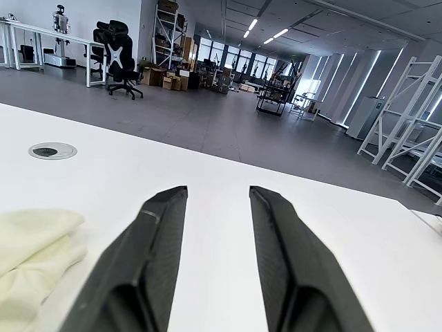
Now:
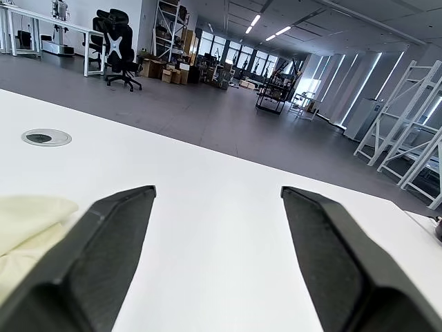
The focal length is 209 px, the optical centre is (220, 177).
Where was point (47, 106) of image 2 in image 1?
[51, 120]
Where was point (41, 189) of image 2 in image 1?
[48, 203]
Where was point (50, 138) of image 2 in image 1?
[55, 151]
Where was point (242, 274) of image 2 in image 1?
[247, 280]
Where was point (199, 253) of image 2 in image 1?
[203, 260]
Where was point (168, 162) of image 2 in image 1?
[170, 170]
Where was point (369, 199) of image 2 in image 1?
[373, 199]
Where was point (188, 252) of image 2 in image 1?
[193, 260]
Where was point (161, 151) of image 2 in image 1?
[164, 159]
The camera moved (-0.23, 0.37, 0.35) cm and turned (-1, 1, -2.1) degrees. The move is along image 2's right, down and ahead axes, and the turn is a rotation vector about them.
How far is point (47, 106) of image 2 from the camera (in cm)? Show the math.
In image 1: (51, 120)
Lens distortion: small
With the camera's turn undone = (51, 120) rotated by (1, -1, 2.1) degrees = (46, 109)
Disparity in y = 109 − 106 = 3 px, too small to triangulate
Depth ≈ 40.1 cm
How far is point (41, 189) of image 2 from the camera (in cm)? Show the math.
In image 1: (48, 203)
Lens distortion: small
With the camera's turn undone = (48, 203) rotated by (1, -1, 2.1) degrees = (41, 193)
Disparity in y = 193 − 189 = 4 px, too small to triangulate
Depth ≈ 22.3 cm
